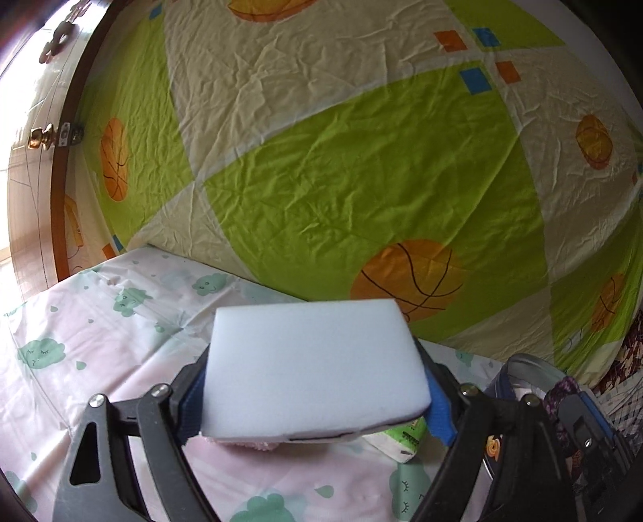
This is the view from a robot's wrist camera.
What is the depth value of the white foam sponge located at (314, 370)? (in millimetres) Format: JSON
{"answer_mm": 85}
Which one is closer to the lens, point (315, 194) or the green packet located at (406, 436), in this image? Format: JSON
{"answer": "green packet located at (406, 436)"}
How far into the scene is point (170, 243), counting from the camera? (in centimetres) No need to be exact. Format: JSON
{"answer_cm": 37}
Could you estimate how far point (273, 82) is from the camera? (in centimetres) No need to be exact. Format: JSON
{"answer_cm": 23}
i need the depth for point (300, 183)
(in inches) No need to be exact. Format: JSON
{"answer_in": 11}
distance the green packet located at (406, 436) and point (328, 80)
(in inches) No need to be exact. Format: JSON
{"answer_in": 15}
